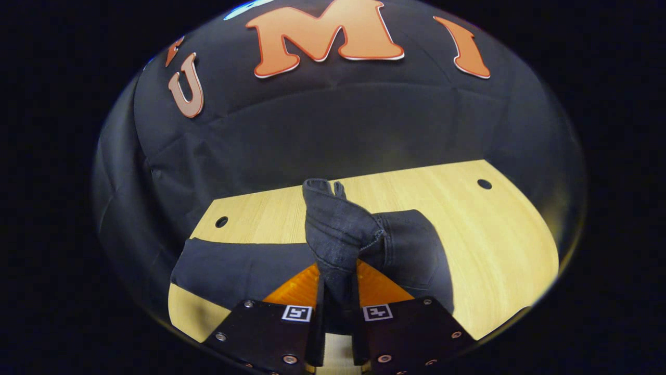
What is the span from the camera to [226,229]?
1.383 feet

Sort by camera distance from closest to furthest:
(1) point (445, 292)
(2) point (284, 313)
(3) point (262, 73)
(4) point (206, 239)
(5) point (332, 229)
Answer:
(2) point (284, 313), (5) point (332, 229), (1) point (445, 292), (3) point (262, 73), (4) point (206, 239)

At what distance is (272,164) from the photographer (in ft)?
1.523

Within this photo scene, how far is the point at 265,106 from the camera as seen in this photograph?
1.090 ft

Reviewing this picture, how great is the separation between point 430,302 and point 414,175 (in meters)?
0.475

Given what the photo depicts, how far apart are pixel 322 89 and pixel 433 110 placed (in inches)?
11.23

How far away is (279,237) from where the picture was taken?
1.203 ft

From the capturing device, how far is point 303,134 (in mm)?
396

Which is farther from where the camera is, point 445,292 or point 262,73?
point 262,73

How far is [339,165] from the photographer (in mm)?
473

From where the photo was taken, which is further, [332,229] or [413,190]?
[413,190]

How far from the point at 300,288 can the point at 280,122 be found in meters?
0.404

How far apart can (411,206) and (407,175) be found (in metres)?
0.154

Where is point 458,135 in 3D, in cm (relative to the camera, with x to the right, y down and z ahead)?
(37.9, -19.9, 37.5)

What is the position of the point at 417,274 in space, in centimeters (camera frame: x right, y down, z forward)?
(12.2, 13.6, 19.6)

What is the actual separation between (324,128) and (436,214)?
357mm

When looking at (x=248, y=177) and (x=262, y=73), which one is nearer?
(x=262, y=73)

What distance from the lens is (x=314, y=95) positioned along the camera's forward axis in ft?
1.044

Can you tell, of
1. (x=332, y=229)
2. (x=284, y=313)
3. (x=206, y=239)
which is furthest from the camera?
(x=206, y=239)

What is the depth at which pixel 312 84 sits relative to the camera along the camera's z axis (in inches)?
11.63

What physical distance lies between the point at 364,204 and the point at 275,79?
1.340 ft

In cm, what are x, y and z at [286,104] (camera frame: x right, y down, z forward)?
(-11.4, -23.7, 33.2)

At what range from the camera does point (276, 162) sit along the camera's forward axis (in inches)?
18.11
